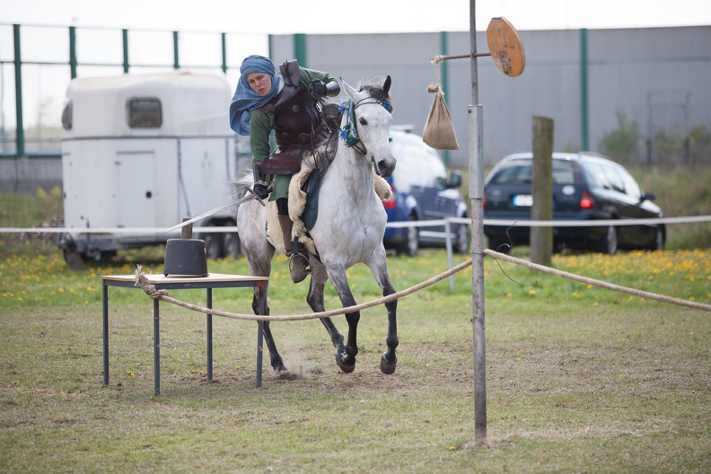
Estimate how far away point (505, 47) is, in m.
11.227
